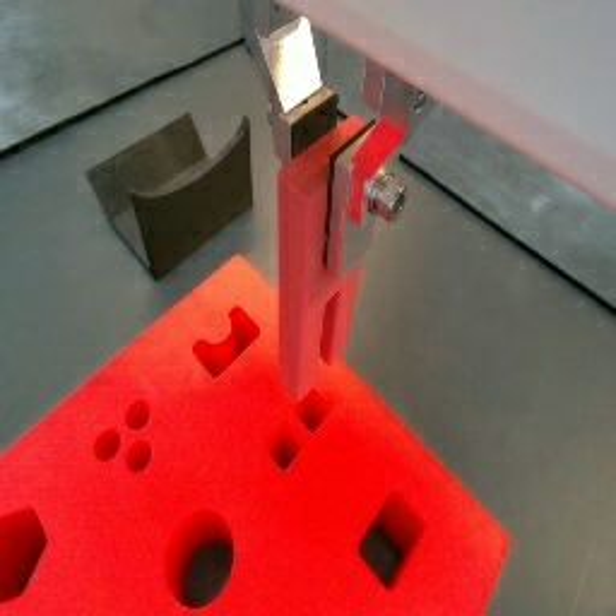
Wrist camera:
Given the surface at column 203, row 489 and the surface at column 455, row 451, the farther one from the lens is the surface at column 455, row 451.
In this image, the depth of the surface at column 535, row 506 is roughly 10 inches.
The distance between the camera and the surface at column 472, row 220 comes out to 16 inches.
